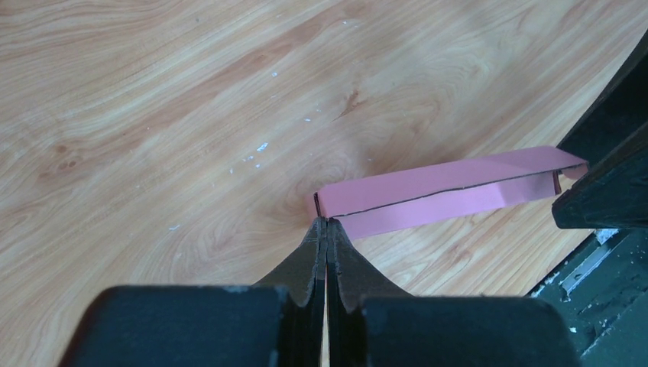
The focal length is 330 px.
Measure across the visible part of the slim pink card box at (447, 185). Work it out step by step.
Real size: about 2.7 cm
Opposite edges: (443, 164), (453, 217)
Apparent size = sqrt((453 - 443)^2 + (217 - 164)^2) = 54 px
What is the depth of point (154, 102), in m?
0.220
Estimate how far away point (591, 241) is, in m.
0.277
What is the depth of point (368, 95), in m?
0.250
